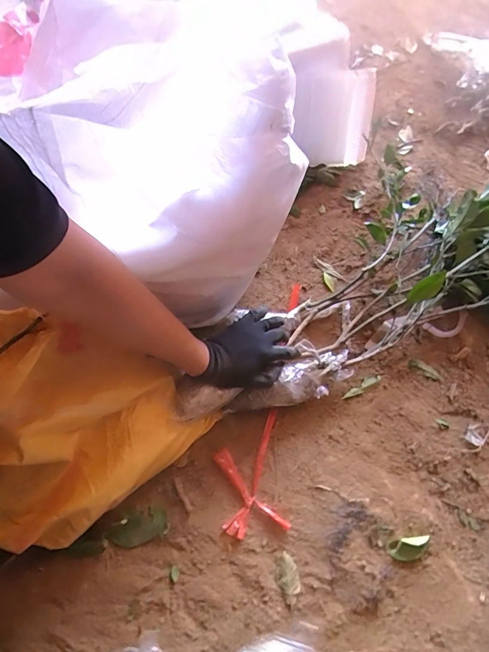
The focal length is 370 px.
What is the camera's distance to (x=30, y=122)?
0.236 meters

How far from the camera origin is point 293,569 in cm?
51.6

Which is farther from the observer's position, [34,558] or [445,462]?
[445,462]

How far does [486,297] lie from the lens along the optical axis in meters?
0.656

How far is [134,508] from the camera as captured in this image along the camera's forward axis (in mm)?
524

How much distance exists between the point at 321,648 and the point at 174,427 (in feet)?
1.148

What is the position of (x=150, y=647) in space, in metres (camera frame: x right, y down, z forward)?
(-0.113, 0.385, 0.439)

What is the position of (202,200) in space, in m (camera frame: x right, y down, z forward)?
(-0.040, -0.121, 0.351)

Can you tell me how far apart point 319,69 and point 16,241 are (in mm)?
658

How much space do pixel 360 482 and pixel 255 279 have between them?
15.37 inches

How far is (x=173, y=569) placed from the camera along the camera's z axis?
50.7 centimetres

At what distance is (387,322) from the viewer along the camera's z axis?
2.164ft

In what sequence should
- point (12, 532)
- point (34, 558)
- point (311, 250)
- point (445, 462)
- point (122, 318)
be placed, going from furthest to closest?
point (311, 250) → point (445, 462) → point (34, 558) → point (12, 532) → point (122, 318)

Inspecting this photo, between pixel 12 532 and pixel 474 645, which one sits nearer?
pixel 12 532

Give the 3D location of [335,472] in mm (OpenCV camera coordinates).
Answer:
(141, 227, 570)

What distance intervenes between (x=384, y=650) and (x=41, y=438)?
1.707 ft

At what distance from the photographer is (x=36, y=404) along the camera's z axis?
419mm

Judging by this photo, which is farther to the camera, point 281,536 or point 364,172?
point 364,172

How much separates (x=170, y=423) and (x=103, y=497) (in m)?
0.121

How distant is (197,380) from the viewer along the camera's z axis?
1.801 ft

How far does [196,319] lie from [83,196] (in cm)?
34.2

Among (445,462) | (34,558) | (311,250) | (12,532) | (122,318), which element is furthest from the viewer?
(311,250)

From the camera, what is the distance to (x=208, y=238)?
39.2cm
